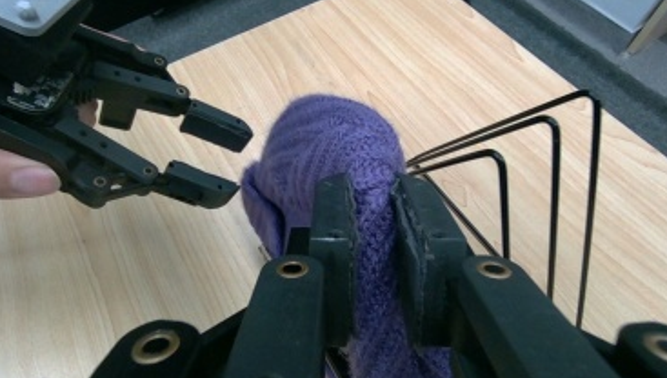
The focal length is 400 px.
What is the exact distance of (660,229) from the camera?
0.321 m

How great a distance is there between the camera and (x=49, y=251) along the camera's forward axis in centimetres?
33.4

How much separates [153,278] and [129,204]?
0.255 ft

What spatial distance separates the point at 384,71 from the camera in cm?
42.1

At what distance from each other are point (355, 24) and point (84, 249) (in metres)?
0.363

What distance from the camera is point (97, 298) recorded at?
1.026ft

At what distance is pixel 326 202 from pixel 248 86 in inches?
14.01

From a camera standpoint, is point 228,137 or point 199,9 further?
point 199,9

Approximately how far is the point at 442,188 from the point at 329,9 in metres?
0.271

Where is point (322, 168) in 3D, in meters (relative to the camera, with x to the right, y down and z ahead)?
(-0.004, -0.007, 0.135)

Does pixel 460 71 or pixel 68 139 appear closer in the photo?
pixel 68 139

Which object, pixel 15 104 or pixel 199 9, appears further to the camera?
pixel 199 9

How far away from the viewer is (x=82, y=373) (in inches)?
11.27

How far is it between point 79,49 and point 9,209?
0.243 meters

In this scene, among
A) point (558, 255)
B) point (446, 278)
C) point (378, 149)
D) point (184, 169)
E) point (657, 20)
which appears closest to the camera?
point (446, 278)

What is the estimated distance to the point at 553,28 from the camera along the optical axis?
129.7cm

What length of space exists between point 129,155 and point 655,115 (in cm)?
138.0

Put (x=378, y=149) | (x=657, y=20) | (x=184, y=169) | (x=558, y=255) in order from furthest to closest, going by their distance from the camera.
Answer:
(x=657, y=20) → (x=558, y=255) → (x=184, y=169) → (x=378, y=149)

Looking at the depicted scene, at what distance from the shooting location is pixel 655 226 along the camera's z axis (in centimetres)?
32.3

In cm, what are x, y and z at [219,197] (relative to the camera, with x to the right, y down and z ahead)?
(-6.3, 0.4, 21.7)

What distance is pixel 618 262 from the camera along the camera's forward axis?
309 millimetres

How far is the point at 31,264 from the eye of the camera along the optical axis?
329mm

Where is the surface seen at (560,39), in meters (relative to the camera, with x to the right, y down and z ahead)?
(0.746, -0.492, 1.271)
